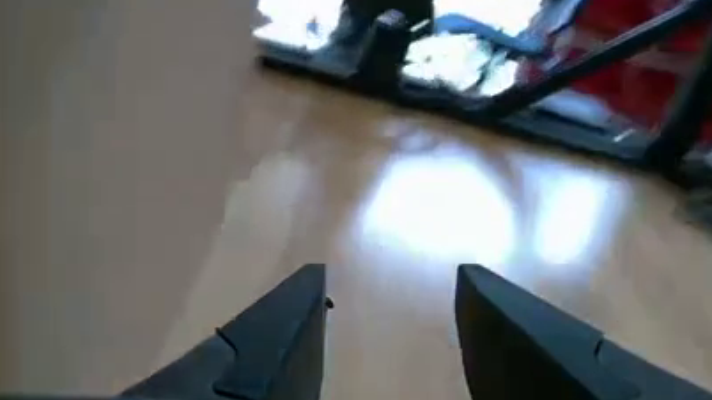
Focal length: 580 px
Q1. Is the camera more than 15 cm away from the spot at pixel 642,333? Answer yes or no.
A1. Yes.

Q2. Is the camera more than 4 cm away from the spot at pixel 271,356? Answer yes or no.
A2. Yes.

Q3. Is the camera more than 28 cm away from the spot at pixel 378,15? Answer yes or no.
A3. Yes.

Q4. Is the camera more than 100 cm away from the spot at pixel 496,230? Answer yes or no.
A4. No.

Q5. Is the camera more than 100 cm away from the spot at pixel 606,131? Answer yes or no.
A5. No.

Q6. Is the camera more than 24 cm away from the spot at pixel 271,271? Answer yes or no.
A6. Yes.

